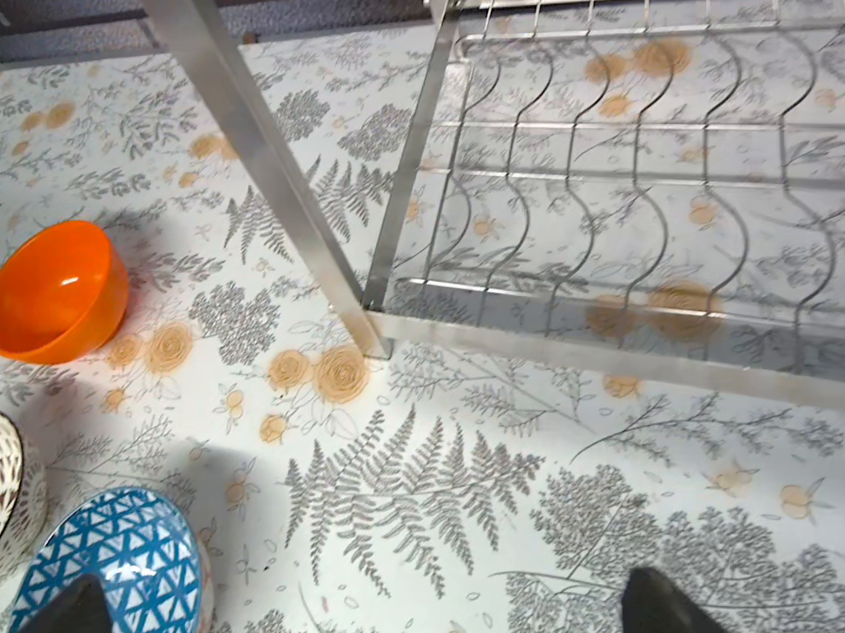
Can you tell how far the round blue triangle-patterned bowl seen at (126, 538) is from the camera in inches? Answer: From the viewpoint of this photo, the round blue triangle-patterned bowl seen at (126, 538) is 13.3 inches away.
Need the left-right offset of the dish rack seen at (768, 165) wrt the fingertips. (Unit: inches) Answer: The lateral shift required before the jaws line up with the dish rack seen at (768, 165) is 10.3 inches right.
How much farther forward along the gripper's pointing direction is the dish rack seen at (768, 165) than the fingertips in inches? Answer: The dish rack seen at (768, 165) lies ahead of the gripper tips, along the gripper axis, by 11.6 inches.
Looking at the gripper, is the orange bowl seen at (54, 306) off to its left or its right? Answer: The orange bowl seen at (54, 306) lies to the gripper's left.
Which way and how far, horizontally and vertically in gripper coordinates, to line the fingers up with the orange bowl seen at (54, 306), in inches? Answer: In the gripper frame, pointing the fingers straight at the orange bowl seen at (54, 306) calls for a shift of 10.2 inches left and 5.2 inches down.
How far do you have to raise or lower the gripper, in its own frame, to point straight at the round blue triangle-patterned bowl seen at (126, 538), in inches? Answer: The up/down move of the end effector in its own frame that lines it up with the round blue triangle-patterned bowl seen at (126, 538) is 7.5 inches down.
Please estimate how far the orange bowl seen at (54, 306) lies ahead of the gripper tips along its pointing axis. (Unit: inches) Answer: The remaining forward travel before the fingers are even with the orange bowl seen at (54, 306) is 13.5 inches.
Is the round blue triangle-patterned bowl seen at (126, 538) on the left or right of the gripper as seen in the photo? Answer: To center on the round blue triangle-patterned bowl seen at (126, 538), the arm must translate left.
